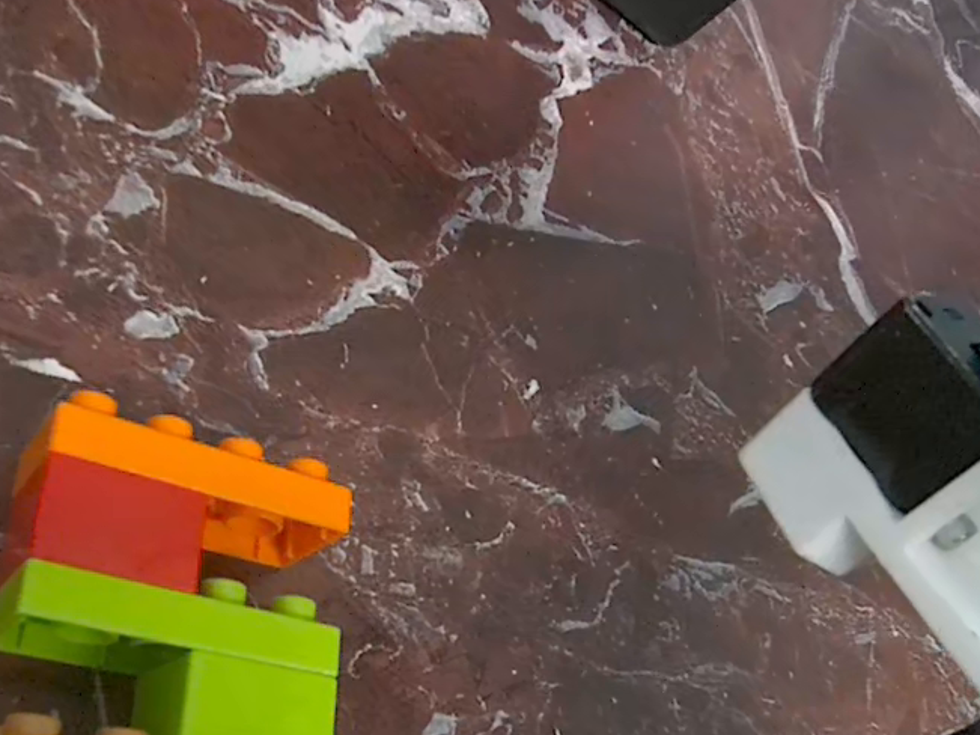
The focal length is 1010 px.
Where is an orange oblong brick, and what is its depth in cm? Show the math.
Position in the image: (274, 505)
Edges: (38, 437), (346, 531)
Size in the image = sqrt((346 - 38)^2 + (531 - 437)^2) = 322 px
Actual size ≈ 6.4 cm
Distance = focal length * actual size / size in the image = 1010 * 6.4 / 322 = 20.1 cm
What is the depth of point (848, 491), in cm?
19.4
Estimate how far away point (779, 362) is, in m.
0.38
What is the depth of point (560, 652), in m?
0.28
